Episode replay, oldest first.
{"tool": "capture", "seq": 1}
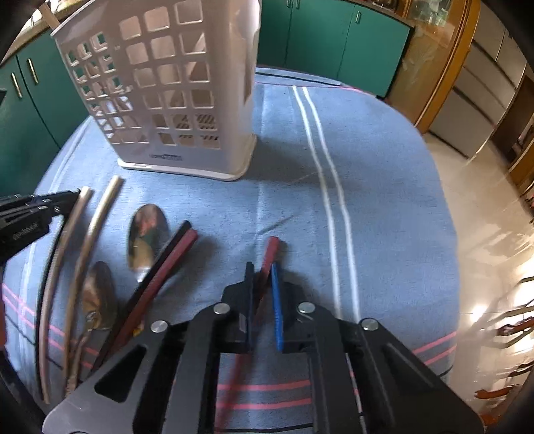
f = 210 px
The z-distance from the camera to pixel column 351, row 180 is 16.8 cm.
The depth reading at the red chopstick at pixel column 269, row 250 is 13.4 cm.
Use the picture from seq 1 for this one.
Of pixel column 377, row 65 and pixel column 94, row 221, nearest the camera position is pixel column 94, row 221.
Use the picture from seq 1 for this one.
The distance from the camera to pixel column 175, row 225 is 14.1 cm.
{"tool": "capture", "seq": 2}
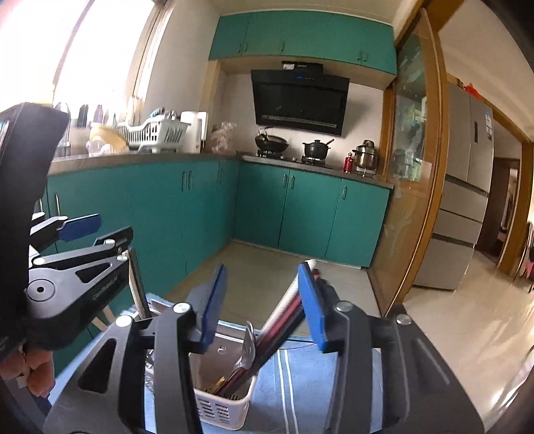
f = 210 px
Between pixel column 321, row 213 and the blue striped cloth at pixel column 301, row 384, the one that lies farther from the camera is pixel column 321, row 213.
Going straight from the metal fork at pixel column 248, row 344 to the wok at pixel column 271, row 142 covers 175.3 cm.
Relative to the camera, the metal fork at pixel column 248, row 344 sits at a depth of 15.1 cm.
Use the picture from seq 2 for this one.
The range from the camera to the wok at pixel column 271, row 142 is 172.9 cm.
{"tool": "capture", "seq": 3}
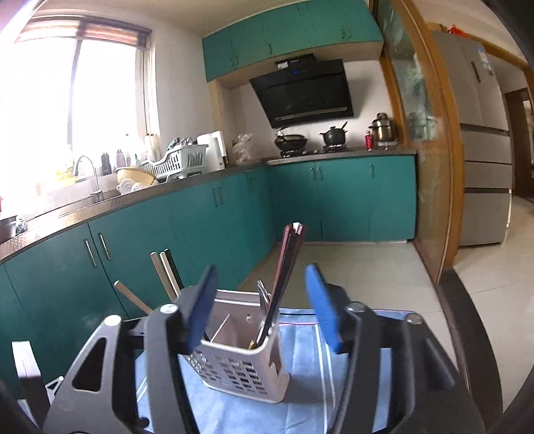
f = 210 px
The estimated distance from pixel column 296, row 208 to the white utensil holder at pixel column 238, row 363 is 164.2 cm.
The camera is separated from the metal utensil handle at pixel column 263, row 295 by 21.0 cm.
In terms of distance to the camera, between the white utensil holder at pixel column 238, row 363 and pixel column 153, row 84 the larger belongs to pixel column 153, row 84.
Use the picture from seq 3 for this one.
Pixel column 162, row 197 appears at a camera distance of 80.1 cm.
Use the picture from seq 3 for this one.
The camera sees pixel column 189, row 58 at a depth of 151.5 cm.
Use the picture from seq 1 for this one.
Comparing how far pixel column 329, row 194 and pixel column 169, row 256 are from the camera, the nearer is pixel column 169, row 256.
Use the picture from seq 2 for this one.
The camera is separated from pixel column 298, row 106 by 174.4 cm.
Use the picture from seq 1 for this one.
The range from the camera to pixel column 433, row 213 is 15.9 cm.
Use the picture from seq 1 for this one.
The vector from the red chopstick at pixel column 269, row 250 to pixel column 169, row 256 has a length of 6.5 cm.
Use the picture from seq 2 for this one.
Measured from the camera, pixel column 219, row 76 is 176.7 cm away.
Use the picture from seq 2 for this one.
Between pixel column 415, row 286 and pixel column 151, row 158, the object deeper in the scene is pixel column 415, row 286.
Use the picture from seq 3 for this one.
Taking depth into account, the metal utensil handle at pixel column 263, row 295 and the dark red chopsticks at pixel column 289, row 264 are 6.1 cm apart.
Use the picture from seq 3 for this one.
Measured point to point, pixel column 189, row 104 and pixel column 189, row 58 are 56.5 cm apart.
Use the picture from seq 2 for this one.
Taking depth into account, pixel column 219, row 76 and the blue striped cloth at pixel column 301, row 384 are 237.4 cm apart.
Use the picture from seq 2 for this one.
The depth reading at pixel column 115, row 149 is 72.8 cm.
